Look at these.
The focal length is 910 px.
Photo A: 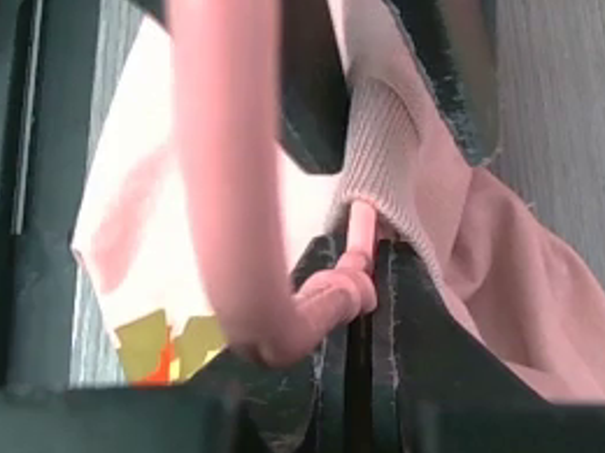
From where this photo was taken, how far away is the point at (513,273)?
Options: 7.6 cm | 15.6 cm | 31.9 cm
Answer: 31.9 cm
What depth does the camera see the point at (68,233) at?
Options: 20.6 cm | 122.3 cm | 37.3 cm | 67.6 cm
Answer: 37.3 cm
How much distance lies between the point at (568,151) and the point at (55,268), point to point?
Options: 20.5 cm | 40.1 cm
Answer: 20.5 cm
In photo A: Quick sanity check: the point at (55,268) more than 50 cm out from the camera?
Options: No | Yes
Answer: No
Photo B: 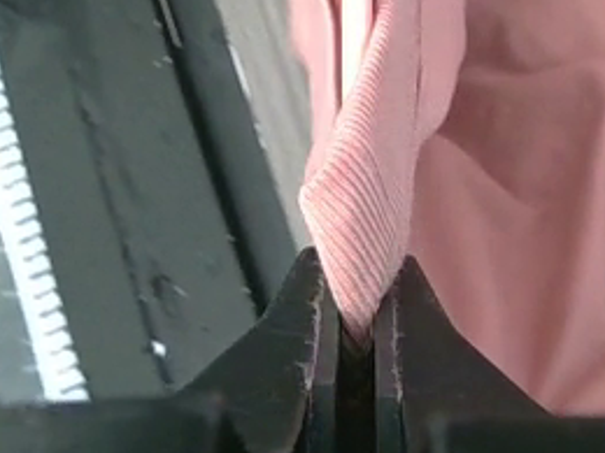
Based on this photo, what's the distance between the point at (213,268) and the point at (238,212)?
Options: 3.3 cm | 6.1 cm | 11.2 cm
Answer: 3.3 cm
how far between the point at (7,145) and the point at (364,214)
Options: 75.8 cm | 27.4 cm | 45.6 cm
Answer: 45.6 cm
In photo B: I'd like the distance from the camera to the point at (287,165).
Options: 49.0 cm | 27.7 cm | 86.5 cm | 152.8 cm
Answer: 49.0 cm
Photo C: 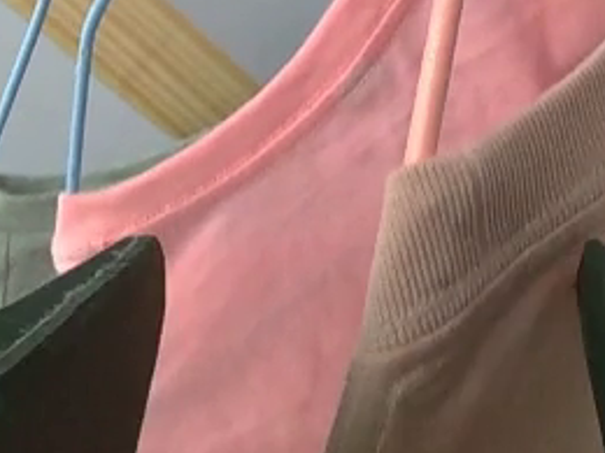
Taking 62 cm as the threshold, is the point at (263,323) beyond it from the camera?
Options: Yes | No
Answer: No
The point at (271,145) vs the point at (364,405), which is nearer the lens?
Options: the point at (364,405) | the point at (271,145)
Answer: the point at (364,405)
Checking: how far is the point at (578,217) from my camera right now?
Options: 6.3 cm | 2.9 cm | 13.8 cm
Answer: 13.8 cm
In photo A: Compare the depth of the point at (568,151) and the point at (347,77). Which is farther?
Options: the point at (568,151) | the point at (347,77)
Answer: the point at (568,151)
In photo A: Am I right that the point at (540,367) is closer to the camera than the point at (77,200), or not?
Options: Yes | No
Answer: Yes
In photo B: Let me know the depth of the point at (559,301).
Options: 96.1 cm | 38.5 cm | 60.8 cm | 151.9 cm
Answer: 38.5 cm
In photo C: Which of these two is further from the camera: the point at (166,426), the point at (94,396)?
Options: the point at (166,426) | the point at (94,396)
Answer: the point at (166,426)
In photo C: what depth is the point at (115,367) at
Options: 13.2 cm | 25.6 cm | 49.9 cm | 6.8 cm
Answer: 13.2 cm
